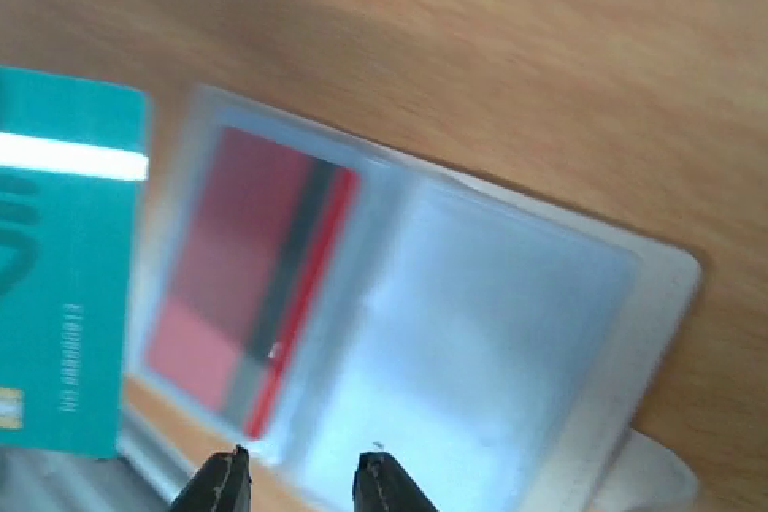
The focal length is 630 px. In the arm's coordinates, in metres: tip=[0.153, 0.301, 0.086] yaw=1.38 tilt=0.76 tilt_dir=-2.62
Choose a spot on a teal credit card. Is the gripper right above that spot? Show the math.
Teal credit card: pixel (0, 270)
Going straight down, the gripper lands at: (455, 423)
Error right in the image ≈ -0.067 m
Error up in the image ≈ 0.037 m
Image right, in the arm's axes = (cos(yaw), sin(yaw)) = (cos(1.38), sin(1.38)) = (0.190, 0.982)
Image up, in the arm's axes = (-sin(yaw), cos(yaw)) = (-0.982, 0.190)
Move = error right * image right + error up * image up = -0.067 * (0.190, 0.982) + 0.037 * (-0.982, 0.190) = (-0.049, -0.059) m
Target = tip + move = (0.153, 0.301) + (-0.049, -0.059) = (0.104, 0.242) m
Length of the move = sqrt((-0.049)^2 + (-0.059)^2) = 0.077 m
Lined up (within 0.02 m)? 0.077 >= 0.02, so no
